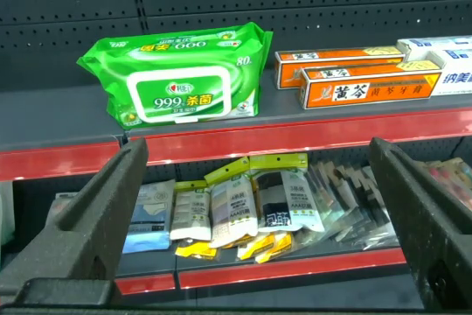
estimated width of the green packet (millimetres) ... 107
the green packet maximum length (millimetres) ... 187
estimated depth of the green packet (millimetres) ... 316
